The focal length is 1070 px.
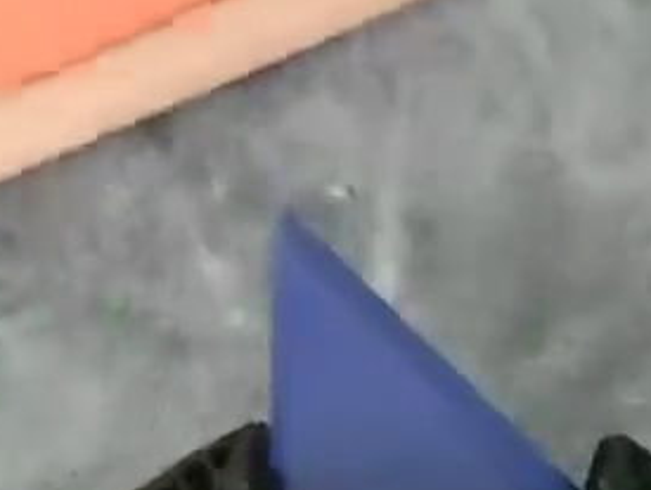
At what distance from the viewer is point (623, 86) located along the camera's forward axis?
0.16 meters

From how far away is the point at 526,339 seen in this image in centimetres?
17.3

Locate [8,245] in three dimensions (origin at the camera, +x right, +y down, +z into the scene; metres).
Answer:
(-0.049, 0.000, 0.167)

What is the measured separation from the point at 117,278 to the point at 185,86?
36 millimetres

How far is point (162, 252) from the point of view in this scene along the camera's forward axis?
0.17 meters

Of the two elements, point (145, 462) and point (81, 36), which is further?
point (145, 462)

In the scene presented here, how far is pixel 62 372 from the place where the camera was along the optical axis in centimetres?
17.5

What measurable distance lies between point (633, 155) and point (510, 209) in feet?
0.07

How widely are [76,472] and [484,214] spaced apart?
82mm

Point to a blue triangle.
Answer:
(387, 443)

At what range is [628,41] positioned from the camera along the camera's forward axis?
6.08 inches

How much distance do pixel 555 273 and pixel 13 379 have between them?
0.292 feet

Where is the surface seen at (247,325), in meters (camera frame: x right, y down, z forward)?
(-0.013, 0.013, 0.172)

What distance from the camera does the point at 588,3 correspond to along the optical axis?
152 millimetres

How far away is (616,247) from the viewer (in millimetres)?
166

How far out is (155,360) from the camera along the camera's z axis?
17.4 cm
